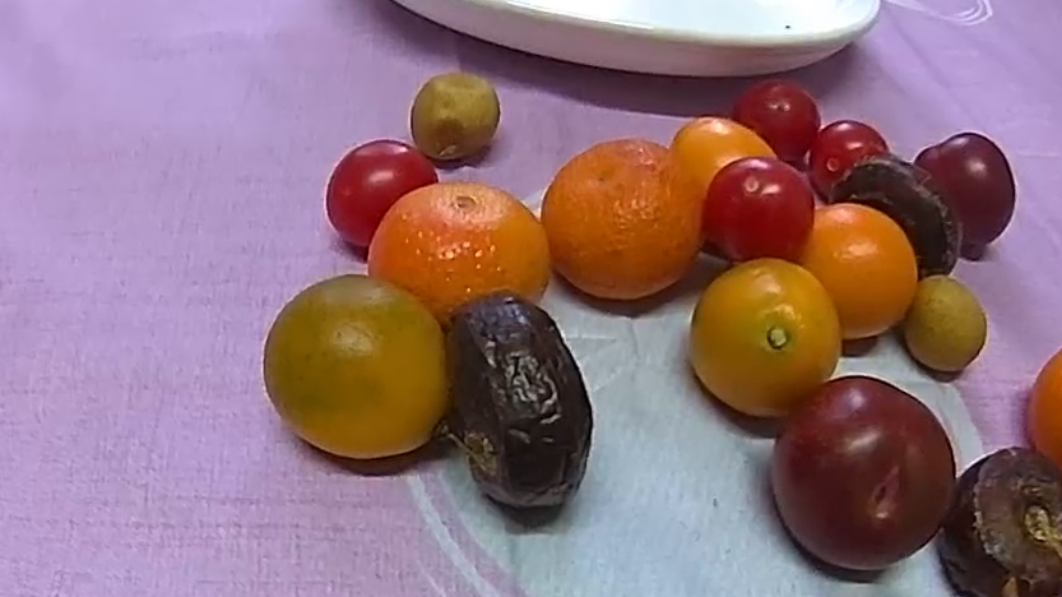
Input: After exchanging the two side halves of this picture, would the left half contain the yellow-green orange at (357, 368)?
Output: no
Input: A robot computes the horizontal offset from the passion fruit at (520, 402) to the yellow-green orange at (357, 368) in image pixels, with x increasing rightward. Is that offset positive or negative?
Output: negative
